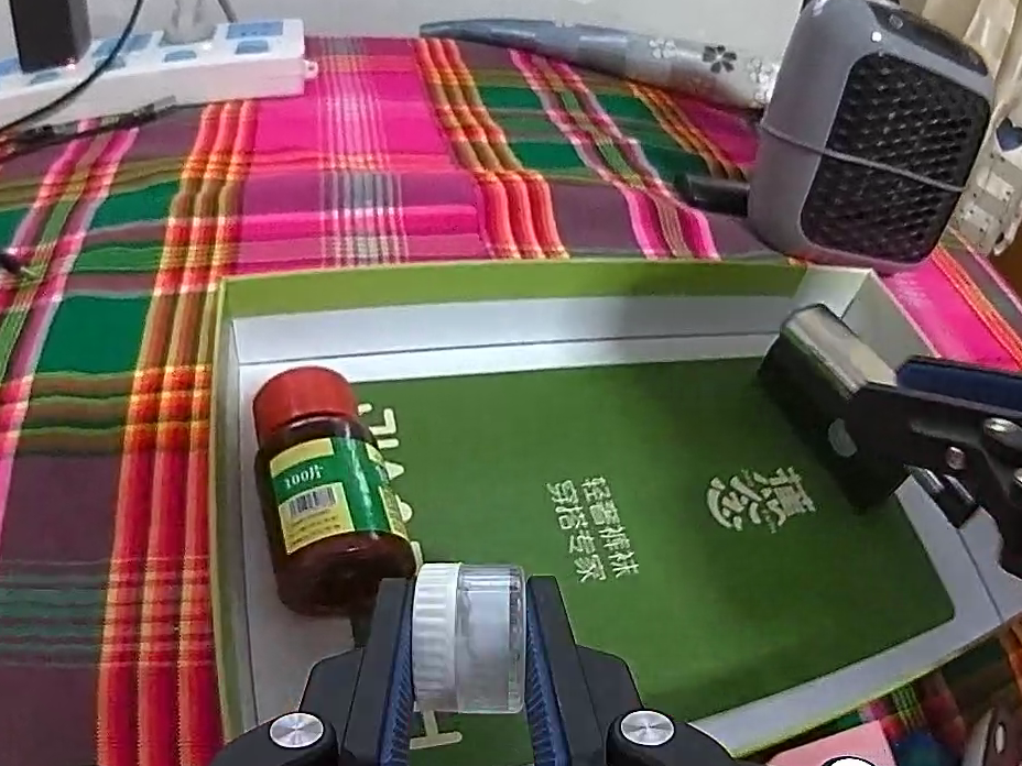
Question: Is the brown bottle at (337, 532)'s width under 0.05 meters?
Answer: yes

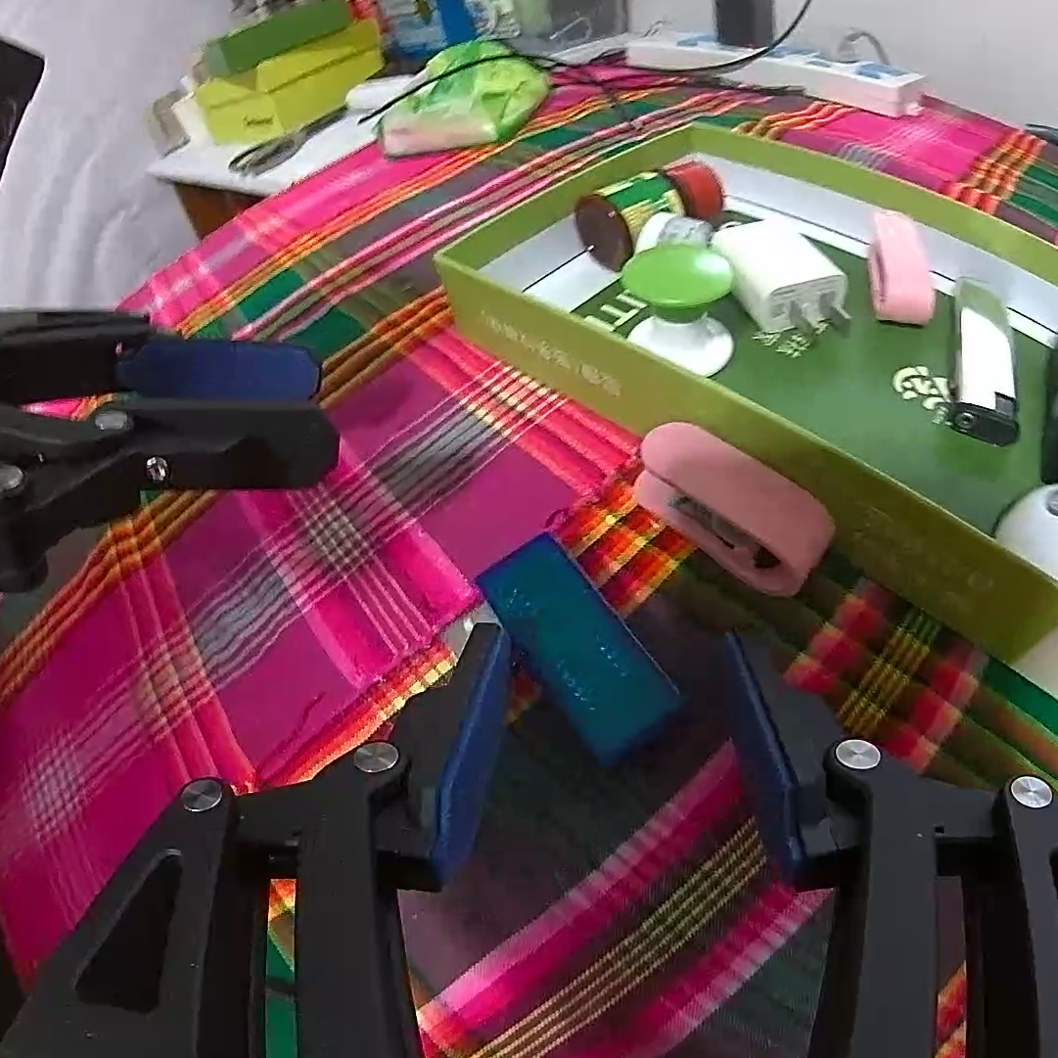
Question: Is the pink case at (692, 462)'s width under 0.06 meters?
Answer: yes

